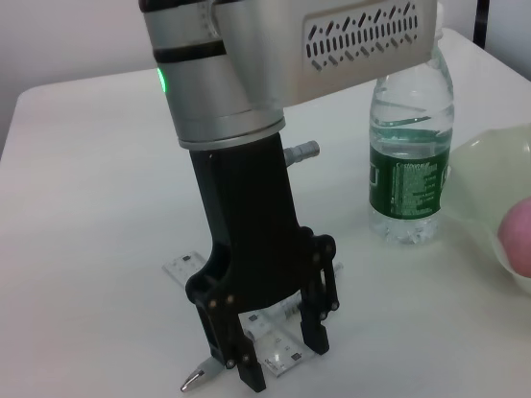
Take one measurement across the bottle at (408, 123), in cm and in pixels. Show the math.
Actual span ~ 5.7 cm
Endpoints: (371, 123), (452, 123)
Apparent span = 452 - 371 = 81 px
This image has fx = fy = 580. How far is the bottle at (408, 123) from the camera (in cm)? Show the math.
Depth = focal length * actual span / apparent span = 580 * 5.7 / 81 = 40.8 cm
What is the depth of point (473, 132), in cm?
59.6
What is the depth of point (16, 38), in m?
0.72
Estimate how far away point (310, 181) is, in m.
0.54
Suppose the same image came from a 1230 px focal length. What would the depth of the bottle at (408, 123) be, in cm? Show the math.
Depth = focal length * actual span / apparent span = 1230 * 5.7 / 81 = 86.6 cm
